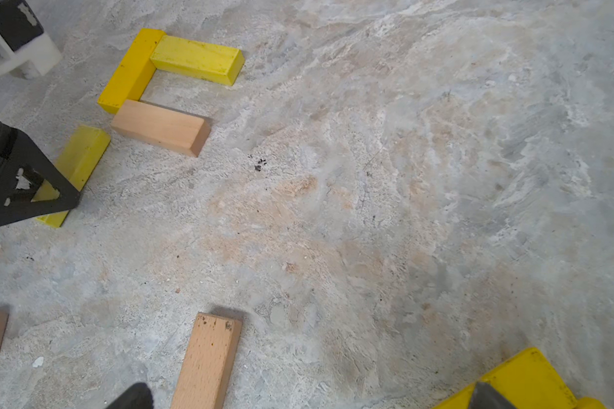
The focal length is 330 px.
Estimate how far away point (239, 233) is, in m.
0.256
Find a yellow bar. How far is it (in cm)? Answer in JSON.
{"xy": [130, 78], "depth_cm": 32.0}
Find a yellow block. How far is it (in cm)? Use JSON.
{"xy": [187, 57], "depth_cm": 31.4}
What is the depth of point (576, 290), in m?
0.200
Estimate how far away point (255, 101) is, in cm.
29.9
